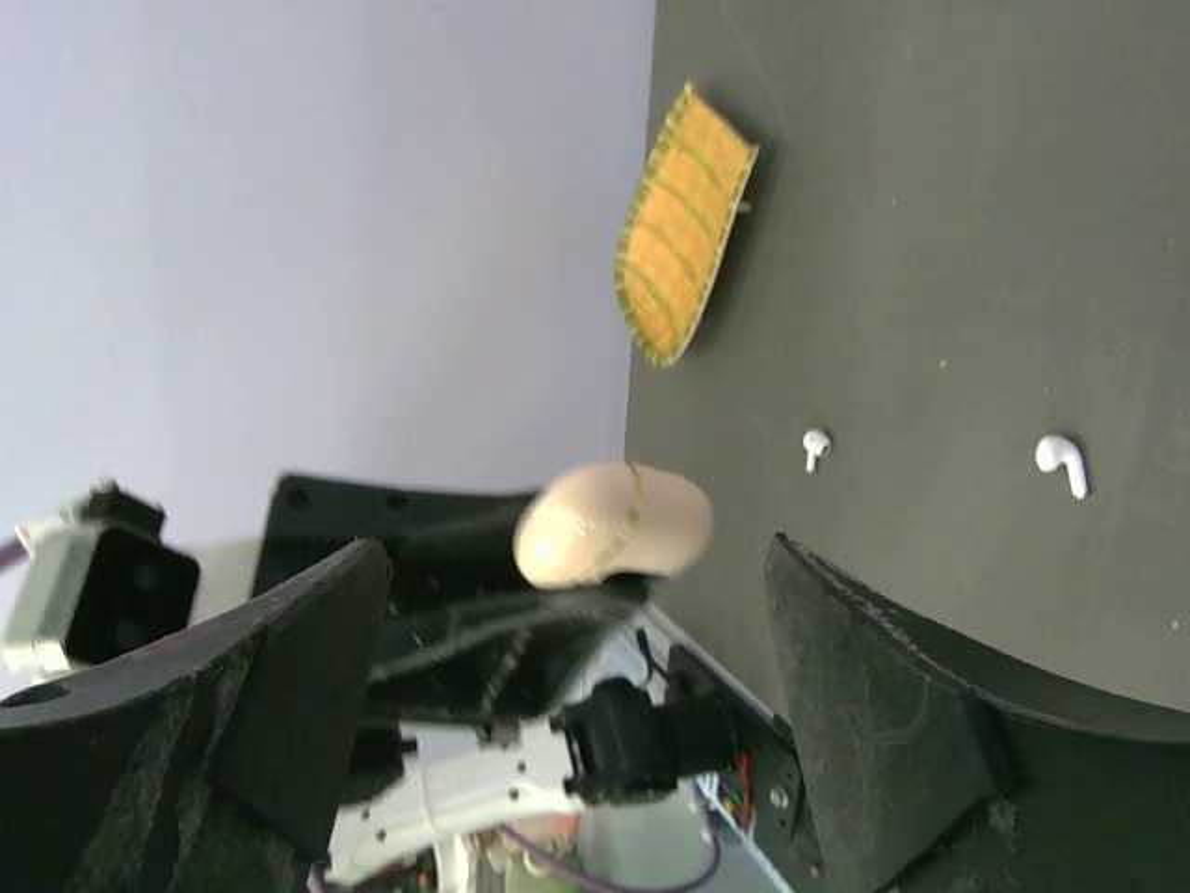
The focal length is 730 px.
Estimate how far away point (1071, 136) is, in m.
0.340
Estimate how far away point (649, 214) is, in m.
0.679
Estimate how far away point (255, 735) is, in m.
0.089
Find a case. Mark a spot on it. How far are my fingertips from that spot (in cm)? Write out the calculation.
Where the fingertips would meet: pixel (576, 551), depth ≈ 14.9 cm
Case: pixel (614, 525), depth ≈ 17.7 cm
Forward = object depth − fingertip depth = 17.7 − 14.9 = 2.8 cm
Right of the fingertips ≈ 0.8 cm
Down from the fingertips ≈ -0.3 cm
Distance = √(forward² + right² + down²) = √(2.8² + 0.8² + (-0.3)²) = 2.9 cm
